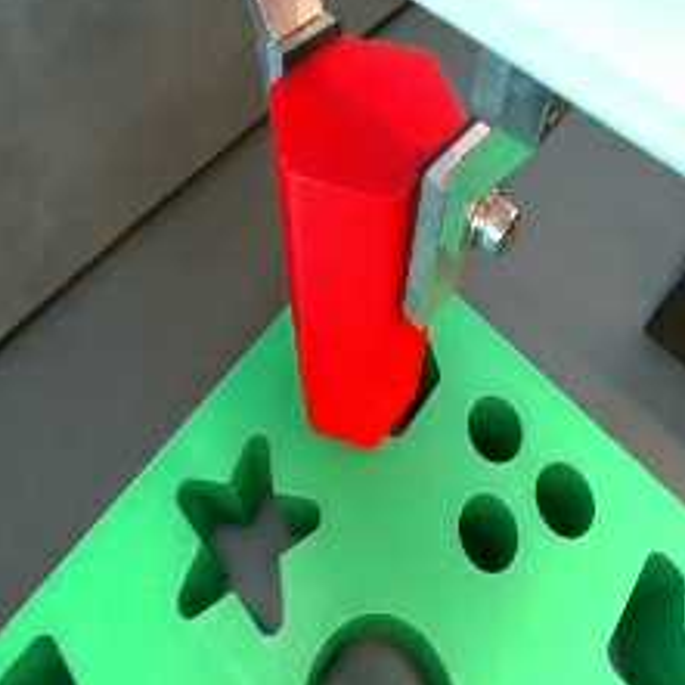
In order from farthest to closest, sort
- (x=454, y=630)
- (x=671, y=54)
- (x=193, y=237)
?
(x=193, y=237) > (x=454, y=630) > (x=671, y=54)

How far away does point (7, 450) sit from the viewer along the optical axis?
0.250 metres

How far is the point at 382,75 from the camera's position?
136 mm

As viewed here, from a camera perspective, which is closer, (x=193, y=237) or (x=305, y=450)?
(x=305, y=450)

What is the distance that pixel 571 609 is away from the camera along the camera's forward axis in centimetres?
17.2

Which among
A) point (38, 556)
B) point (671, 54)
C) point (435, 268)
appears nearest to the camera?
point (671, 54)

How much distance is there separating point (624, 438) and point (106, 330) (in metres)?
0.284

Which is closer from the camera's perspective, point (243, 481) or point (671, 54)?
point (671, 54)

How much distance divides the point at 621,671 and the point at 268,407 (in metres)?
0.171

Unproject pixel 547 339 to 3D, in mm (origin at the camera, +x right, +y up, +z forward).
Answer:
(113, 1, 271)

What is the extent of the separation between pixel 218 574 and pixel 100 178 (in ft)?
0.632

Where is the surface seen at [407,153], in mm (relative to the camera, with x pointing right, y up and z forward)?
(16, 35, 120)

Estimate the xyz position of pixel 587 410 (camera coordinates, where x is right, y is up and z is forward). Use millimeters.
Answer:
(127, -27, 254)

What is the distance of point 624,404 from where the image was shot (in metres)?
0.255

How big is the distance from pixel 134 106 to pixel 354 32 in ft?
0.579

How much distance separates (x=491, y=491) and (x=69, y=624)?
6.27 inches

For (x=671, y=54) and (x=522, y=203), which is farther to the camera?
(x=522, y=203)

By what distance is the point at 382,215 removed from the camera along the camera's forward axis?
11.6 cm

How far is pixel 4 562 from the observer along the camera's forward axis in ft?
0.749

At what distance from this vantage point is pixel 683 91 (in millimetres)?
64

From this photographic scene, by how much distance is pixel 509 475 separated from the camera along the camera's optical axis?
0.191 m

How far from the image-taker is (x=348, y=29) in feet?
1.216

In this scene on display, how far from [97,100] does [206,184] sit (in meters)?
0.073
